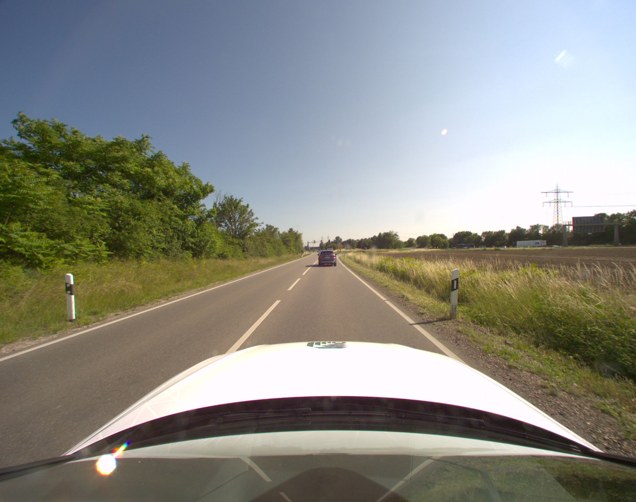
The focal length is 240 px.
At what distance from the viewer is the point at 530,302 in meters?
5.06

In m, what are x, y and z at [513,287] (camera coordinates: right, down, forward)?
(4.54, 0.84, 5.47)

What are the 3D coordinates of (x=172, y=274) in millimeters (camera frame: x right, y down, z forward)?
(-7822, 1233, 13083)

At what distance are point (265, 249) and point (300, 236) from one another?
126ft

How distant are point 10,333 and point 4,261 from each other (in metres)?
5.65

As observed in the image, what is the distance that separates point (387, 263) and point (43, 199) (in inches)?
672

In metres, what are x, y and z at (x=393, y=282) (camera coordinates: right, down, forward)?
(3.49, 1.44, 11.07)

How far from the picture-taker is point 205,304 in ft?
23.3

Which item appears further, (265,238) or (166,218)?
(265,238)

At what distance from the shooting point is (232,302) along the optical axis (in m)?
7.33

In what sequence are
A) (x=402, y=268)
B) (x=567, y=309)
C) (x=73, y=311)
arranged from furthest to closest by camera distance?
(x=402, y=268)
(x=73, y=311)
(x=567, y=309)

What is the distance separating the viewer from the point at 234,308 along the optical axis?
655 centimetres

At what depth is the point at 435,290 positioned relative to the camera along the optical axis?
882 centimetres

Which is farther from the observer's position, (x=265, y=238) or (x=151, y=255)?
(x=265, y=238)

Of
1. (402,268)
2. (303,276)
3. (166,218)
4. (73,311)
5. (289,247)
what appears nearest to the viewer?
(73,311)

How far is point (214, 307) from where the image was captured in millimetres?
6657

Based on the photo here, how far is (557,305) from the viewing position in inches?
174

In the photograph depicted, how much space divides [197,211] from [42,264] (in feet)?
29.4

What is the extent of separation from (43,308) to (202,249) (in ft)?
41.7

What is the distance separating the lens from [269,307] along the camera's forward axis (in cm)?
656

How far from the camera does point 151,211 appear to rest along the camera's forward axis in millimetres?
13516

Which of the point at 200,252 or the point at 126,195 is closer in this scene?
the point at 126,195

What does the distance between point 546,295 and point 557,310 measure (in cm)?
60
